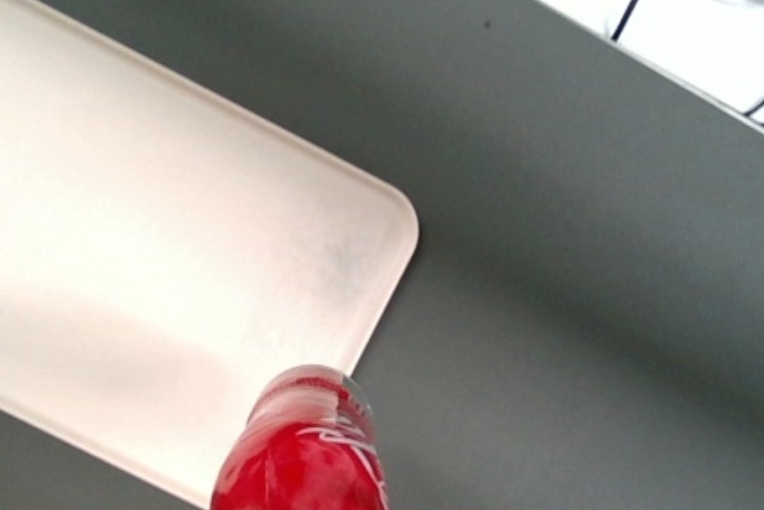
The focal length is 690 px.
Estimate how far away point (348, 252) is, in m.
0.50
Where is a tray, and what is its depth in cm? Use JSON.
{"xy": [67, 232], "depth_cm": 49.5}
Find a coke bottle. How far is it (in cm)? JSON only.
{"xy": [298, 492], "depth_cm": 16.3}
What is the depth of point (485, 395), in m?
0.52
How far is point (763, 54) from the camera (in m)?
0.51
